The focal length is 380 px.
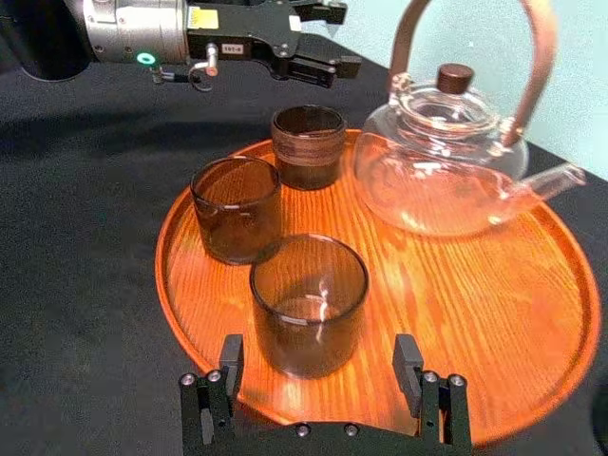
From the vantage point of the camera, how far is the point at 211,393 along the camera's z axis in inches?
5.81

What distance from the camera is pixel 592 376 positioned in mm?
229

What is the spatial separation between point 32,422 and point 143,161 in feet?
0.924

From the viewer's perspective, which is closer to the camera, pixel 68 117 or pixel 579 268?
pixel 579 268

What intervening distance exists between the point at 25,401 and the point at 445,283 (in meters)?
0.285

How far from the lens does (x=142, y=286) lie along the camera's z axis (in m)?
0.283

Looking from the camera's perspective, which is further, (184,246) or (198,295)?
(184,246)

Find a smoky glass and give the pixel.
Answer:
(309,304)

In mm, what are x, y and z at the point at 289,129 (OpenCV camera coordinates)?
(-17, -107, 385)

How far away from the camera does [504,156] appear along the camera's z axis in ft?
0.907

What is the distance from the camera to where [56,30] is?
0.958 ft

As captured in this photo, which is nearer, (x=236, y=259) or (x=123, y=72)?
(x=236, y=259)

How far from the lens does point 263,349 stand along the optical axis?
22.8 centimetres

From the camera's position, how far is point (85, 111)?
516mm

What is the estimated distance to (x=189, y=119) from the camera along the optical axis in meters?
0.497

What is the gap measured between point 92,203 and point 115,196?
0.022 meters

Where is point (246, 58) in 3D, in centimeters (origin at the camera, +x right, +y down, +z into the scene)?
(-5.4, -15.9, 33.8)

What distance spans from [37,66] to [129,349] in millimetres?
246
